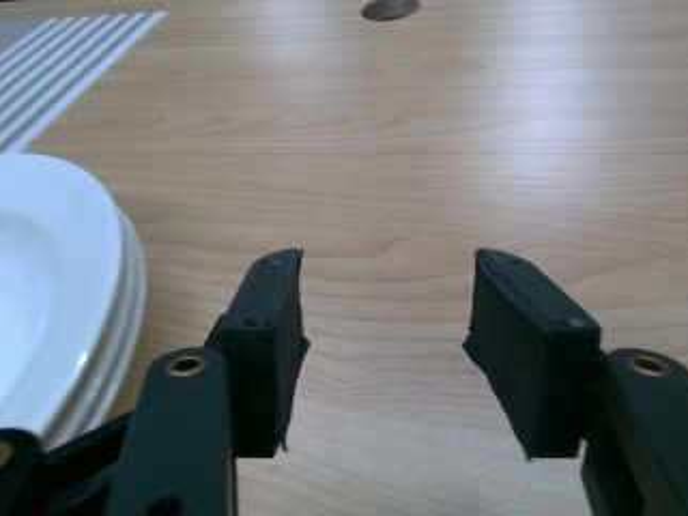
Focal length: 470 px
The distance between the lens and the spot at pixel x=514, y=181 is 232 mm.
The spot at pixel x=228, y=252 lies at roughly 232 mm from the camera.
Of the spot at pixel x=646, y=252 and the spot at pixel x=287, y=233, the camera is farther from the spot at pixel x=287, y=233.
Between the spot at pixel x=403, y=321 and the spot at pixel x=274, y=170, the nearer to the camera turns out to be the spot at pixel x=403, y=321.
